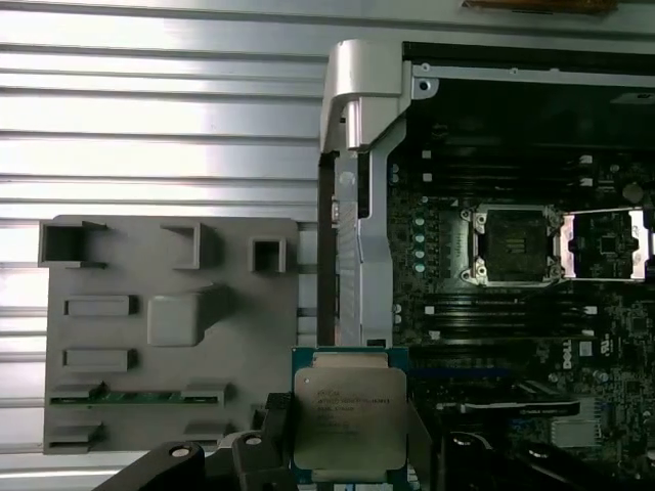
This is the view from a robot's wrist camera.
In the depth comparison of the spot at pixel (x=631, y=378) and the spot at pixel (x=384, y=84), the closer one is the spot at pixel (x=384, y=84).
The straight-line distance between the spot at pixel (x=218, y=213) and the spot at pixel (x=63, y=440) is 22.7 centimeters.
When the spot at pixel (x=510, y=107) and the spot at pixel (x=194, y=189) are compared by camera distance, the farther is the spot at pixel (x=194, y=189).
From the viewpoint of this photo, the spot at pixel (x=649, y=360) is 37.7 centimeters away.
